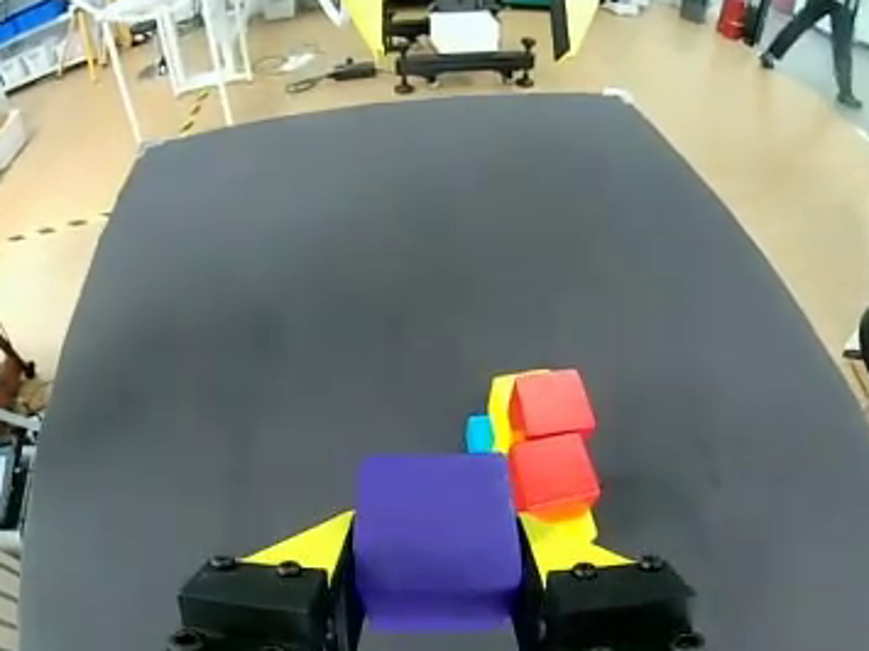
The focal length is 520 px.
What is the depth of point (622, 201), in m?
0.506
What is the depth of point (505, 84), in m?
2.404
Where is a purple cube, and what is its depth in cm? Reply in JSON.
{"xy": [436, 524], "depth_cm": 8.6}
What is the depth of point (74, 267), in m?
1.534
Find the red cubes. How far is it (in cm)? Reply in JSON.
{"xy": [556, 468], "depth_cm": 19.9}
